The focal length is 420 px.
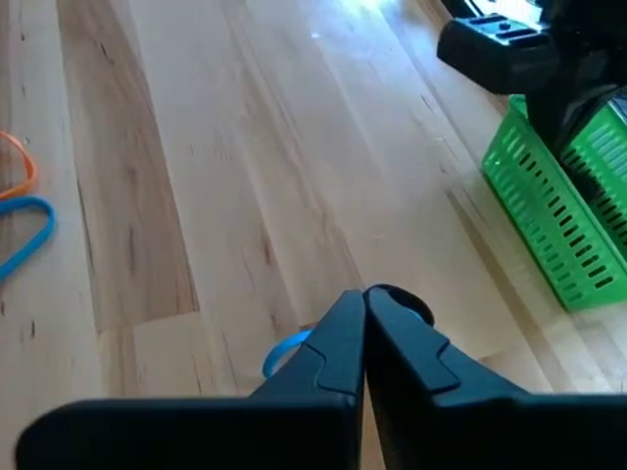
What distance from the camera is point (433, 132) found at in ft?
1.07

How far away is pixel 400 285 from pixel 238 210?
0.10 meters

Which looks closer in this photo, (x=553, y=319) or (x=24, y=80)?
(x=24, y=80)

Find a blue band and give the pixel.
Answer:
(288,353)

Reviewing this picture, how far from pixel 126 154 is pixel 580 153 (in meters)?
0.34

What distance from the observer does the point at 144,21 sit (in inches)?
11.41

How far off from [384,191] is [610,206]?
188 mm

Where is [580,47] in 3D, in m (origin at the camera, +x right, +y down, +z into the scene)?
(0.142, -0.100, 0.218)

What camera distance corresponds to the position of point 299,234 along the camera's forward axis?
0.24 m

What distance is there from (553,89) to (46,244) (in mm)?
278

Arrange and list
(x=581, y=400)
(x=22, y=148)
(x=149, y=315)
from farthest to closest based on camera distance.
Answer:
(x=22, y=148)
(x=149, y=315)
(x=581, y=400)

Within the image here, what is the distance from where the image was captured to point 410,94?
34.2 centimetres

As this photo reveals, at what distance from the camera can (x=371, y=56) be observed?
35.2cm

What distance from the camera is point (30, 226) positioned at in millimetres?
196

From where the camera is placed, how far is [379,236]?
25.5 cm

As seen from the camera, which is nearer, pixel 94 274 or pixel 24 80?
pixel 94 274

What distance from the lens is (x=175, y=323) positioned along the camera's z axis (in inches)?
7.58

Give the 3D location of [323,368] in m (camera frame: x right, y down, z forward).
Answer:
(0.002, 0.020, 0.064)
